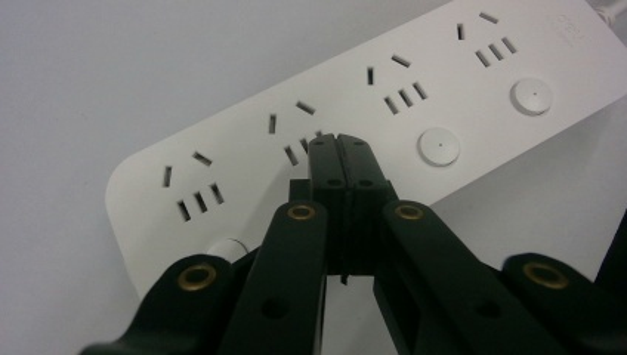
1. Measure the width of the button at 438,144 from the image. No need to be exact.
15 mm
2. In three-dimensional space, how far apart are the power strip at 466,85 and the button at 438,144?
A) 17 mm
B) 28 mm
C) 46 mm
D) 10 mm
B)
